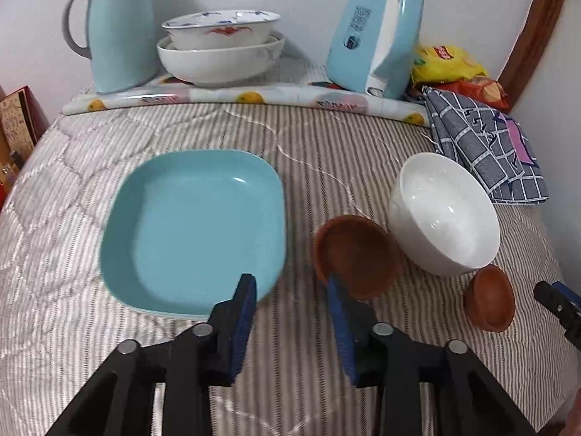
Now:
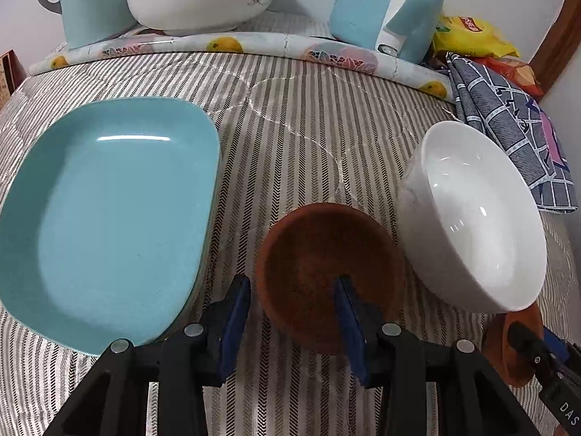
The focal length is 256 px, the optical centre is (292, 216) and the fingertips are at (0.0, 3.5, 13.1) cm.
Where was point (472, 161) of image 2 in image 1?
[441, 177]
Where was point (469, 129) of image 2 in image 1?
[436, 156]
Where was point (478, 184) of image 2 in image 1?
[449, 191]
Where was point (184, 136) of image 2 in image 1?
[248, 178]
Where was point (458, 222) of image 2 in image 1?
[434, 221]
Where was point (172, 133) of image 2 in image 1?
[238, 175]
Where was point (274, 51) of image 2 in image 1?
[289, 102]
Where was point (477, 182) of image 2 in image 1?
[448, 190]
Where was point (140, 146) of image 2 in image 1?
[211, 186]
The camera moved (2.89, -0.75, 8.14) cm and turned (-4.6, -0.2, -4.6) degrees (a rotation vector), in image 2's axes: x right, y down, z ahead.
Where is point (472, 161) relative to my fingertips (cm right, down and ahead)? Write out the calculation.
In image 1: (441, 177)
Lens distortion: too large to triangulate
Depth by eye ≈ 14.8 cm
Right of the camera ≈ 13.0 cm
Down from the camera ≈ -4.0 cm
Offset = (right, down, depth) − fingertips = (13.0, -4.0, 14.8) − (0.0, 3.5, 13.1) = (13.0, -7.5, 1.7) cm
Between the fingers? no
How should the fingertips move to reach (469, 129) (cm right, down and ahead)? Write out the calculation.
In image 1: (436, 156)
Lens distortion: too large to triangulate
Depth by eye ≈ 13.7 cm
Right of the camera ≈ 12.2 cm
Down from the camera ≈ -6.0 cm
Offset = (right, down, depth) − fingertips = (12.2, -6.0, 13.7) − (0.0, 3.5, 13.1) = (12.2, -9.5, 0.6) cm
Between the fingers? no
